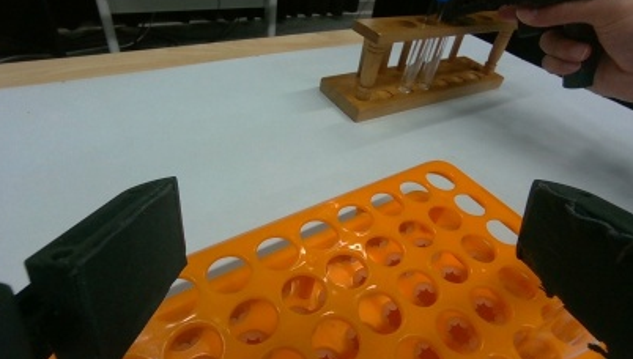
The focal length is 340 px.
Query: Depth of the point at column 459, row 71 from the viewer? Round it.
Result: 43 cm
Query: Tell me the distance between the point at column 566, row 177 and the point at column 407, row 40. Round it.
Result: 19 cm
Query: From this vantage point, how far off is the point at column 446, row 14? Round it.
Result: 32 cm
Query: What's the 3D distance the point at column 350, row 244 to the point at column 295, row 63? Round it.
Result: 31 cm
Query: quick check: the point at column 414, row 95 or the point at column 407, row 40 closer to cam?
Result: The point at column 407, row 40
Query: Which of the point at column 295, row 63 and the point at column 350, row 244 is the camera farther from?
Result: The point at column 295, row 63
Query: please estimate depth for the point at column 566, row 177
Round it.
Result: 31 cm
